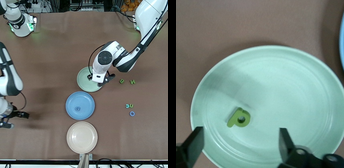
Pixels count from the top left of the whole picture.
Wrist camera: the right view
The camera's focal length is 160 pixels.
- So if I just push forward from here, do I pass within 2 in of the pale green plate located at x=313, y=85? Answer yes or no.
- no
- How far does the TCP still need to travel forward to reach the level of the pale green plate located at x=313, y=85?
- 36 mm
